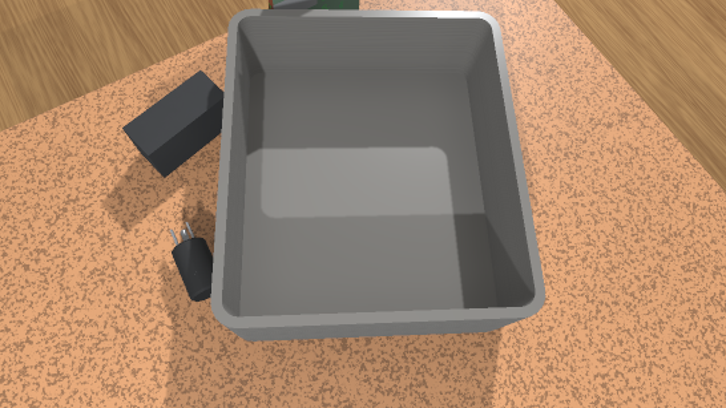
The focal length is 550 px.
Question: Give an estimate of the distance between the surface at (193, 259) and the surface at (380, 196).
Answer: 6.2 inches

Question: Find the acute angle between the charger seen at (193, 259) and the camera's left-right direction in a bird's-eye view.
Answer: 62 degrees

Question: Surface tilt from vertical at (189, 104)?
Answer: 90 degrees

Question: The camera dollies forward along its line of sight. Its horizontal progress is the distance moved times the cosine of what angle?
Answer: 71 degrees

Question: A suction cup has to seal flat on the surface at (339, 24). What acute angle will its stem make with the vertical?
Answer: 90 degrees

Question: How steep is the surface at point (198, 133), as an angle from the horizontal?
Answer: 90 degrees

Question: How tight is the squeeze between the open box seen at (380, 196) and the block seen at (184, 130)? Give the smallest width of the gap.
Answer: 0.2 inches

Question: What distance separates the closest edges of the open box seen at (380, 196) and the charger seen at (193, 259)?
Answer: 0.2 inches

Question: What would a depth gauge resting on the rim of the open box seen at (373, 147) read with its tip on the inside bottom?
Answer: 3.3 inches

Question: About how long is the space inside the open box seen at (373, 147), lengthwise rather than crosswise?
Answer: 8.9 inches

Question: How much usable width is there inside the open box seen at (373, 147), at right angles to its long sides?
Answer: 7.9 inches

